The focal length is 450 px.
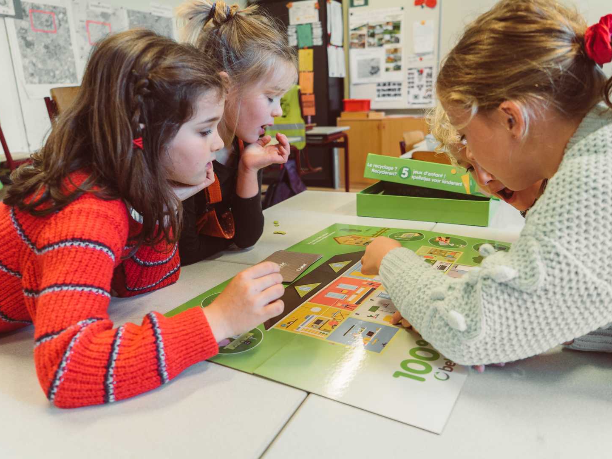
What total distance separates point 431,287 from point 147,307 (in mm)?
478

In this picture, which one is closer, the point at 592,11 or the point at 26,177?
the point at 26,177

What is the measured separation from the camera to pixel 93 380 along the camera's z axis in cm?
52

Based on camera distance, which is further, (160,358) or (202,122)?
(202,122)

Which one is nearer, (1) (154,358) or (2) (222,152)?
(1) (154,358)

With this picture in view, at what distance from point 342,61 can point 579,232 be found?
14.9 ft

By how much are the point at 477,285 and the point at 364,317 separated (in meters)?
0.21

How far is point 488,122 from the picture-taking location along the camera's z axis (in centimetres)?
61

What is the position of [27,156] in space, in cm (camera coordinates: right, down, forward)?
(-157, -41, 257)

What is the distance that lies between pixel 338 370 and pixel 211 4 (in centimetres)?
98

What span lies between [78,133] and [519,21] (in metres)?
0.63

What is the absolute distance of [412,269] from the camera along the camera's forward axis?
62cm

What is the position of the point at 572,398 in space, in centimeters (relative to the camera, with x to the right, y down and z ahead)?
(29, 19, 50)

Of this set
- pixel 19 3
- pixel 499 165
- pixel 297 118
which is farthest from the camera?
pixel 297 118

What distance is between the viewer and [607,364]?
21.8 inches

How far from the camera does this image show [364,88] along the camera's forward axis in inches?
185

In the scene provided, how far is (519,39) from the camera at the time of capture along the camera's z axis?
547 millimetres

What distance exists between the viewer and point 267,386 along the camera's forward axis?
21.3 inches

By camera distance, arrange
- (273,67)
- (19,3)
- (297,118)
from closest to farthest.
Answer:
(273,67)
(19,3)
(297,118)

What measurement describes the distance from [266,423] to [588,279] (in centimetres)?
37

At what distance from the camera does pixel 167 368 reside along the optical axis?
1.79 feet

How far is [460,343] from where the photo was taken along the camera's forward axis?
51 centimetres

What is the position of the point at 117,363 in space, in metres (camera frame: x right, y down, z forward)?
(-0.22, 0.16, 0.53)
